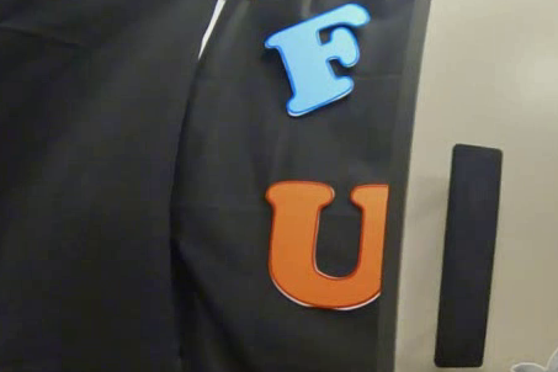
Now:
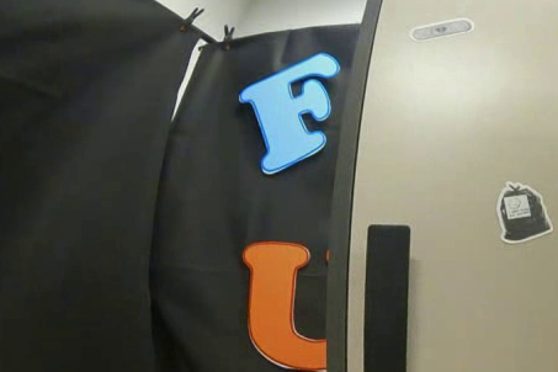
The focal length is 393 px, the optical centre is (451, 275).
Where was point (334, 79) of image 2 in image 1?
[363, 28]
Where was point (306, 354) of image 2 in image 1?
[327, 292]
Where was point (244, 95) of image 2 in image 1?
[271, 41]
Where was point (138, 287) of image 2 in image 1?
[158, 228]
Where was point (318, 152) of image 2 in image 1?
[346, 95]
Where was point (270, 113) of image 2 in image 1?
[297, 59]
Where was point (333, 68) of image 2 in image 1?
[363, 17]
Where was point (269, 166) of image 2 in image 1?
[295, 109]
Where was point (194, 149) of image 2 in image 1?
[218, 93]
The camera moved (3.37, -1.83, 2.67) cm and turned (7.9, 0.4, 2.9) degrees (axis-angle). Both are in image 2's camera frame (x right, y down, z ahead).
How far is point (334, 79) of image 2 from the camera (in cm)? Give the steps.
In image 1: (363, 28)
Lens distortion: too large to triangulate
Depth ≈ 79.7 cm
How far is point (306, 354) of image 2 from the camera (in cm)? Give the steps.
In image 1: (327, 292)
Lens distortion: too large to triangulate
Depth ≈ 72.6 cm
